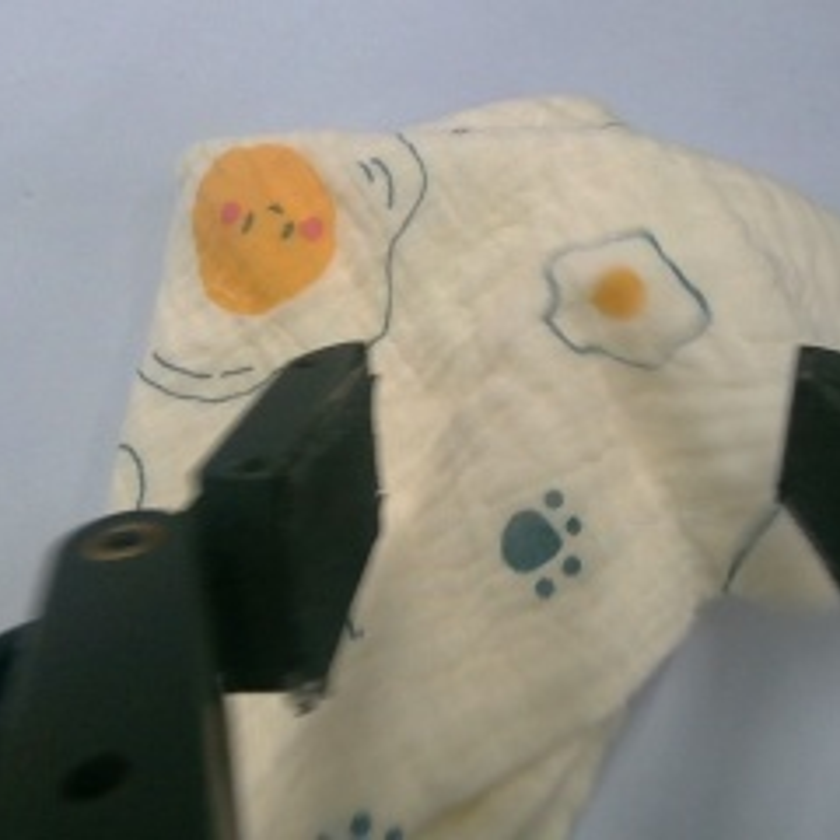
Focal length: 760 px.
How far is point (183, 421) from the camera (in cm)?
16.4
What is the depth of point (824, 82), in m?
0.227
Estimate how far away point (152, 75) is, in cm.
19.6
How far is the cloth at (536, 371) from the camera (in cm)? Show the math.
Physical span ≈ 16.5 cm
Endpoints: (502, 107), (592, 787)
Span in pixels = √((592 − 502)² + (787 − 107)²) = 686 px
Distance from the camera = focal length × physical span ÷ span in pixels = 760 × 16.5 ÷ 686 = 18.3 cm
